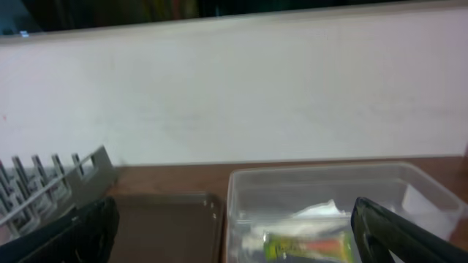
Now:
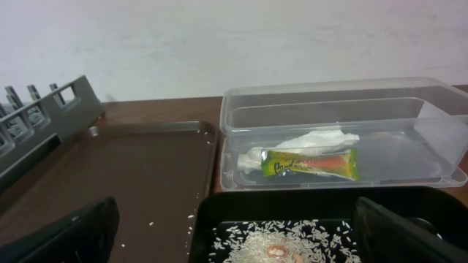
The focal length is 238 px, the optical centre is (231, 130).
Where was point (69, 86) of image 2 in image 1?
[90, 158]
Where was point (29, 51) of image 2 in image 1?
[56, 121]
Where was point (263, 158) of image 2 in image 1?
[265, 240]
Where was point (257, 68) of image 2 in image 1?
[259, 139]
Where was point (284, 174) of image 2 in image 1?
[284, 257]
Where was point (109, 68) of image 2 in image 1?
[125, 136]
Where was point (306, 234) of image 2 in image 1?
out of view
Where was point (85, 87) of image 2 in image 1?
[103, 157]
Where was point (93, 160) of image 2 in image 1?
hidden
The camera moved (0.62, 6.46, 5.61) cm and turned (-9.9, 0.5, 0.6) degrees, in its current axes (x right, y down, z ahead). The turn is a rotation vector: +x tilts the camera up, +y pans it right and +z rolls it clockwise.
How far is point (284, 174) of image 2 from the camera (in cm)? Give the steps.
In image 1: (284, 257)
Lens distortion: small
With the camera's turn undone = (284, 257) rotated by (9.9, -0.5, -0.6) degrees = (279, 208)
Parallax in y = 208 − 174 = 34 px
Pixels from centre = 208 − 130 = 78 px
Depth = (focal length × move down − pixels from centre × move ahead) ÷ parallax = (238 × 6.46 − 78 × 5.61) ÷ 34 = (1537.48 − 437.58) ÷ 34 = 1099.9 ÷ 34 = 32.4 cm
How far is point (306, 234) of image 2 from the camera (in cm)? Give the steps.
In image 1: out of view, so can't triangulate
Depth ≈ 26.2 cm
